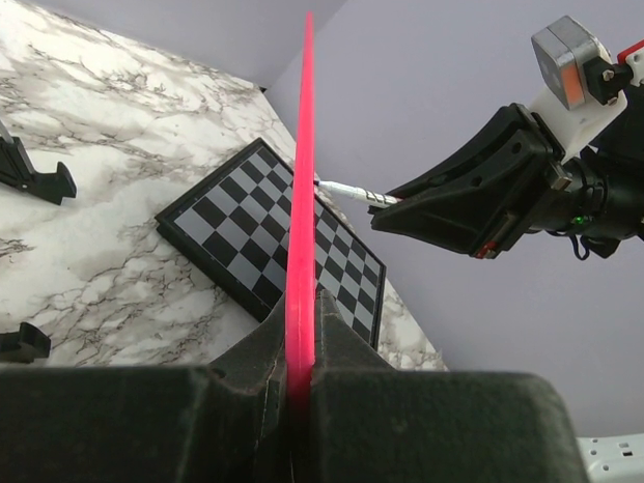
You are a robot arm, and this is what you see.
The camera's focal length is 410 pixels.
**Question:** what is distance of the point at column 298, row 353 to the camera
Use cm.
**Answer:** 8.6 centimeters.

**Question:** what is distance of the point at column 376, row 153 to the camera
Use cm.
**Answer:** 79.8 centimeters.

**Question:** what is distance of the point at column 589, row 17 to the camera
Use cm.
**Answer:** 61.4 centimeters.

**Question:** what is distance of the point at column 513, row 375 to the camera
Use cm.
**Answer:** 3.5 centimeters.

